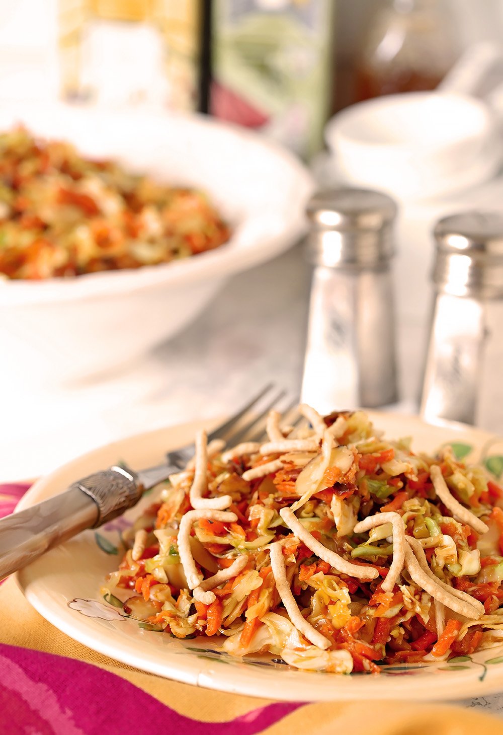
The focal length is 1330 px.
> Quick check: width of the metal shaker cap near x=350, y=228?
approx. 3.9 cm
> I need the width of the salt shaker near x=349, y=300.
approx. 3.9 cm
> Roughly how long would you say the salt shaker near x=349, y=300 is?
approx. 10.4 cm
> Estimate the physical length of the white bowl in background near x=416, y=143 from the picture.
approx. 9.5 cm
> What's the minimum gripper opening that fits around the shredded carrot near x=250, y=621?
approx. 0.4 cm
